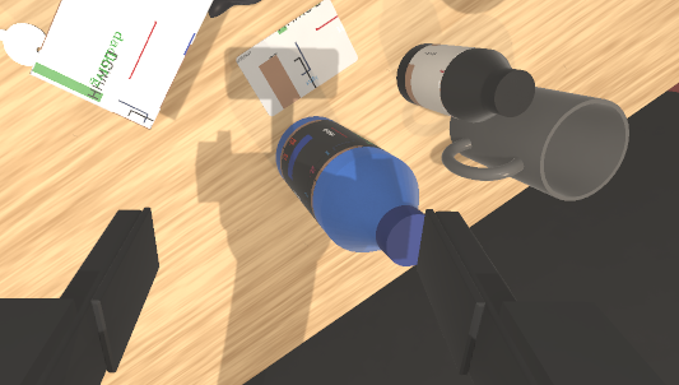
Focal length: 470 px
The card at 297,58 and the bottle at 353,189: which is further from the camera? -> card
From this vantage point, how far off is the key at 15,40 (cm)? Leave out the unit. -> 28.6
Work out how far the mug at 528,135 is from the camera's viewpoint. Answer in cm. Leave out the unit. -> 35.0
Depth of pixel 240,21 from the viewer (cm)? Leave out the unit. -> 33.8
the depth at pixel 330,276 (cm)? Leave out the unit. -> 44.5
